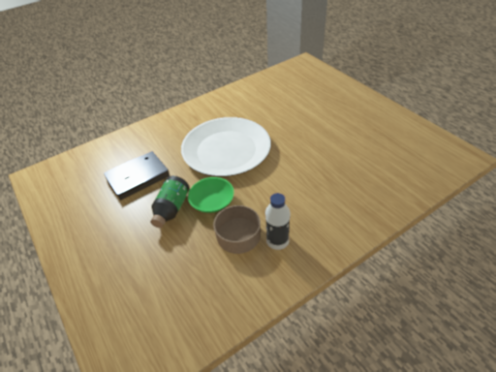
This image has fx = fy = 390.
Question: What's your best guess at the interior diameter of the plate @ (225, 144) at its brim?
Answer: 9.2 inches

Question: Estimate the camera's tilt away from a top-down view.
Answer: 44°

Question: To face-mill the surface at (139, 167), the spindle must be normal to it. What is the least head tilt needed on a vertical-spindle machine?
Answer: 0°

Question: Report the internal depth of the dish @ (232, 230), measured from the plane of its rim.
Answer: 1.6 inches

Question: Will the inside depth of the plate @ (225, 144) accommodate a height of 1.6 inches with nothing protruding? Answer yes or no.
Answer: No

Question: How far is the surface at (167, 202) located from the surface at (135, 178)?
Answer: 6.3 inches

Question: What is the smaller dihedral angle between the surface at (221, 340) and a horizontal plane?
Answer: 0°

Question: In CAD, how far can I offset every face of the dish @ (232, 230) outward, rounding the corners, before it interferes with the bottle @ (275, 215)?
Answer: 0.5 inches

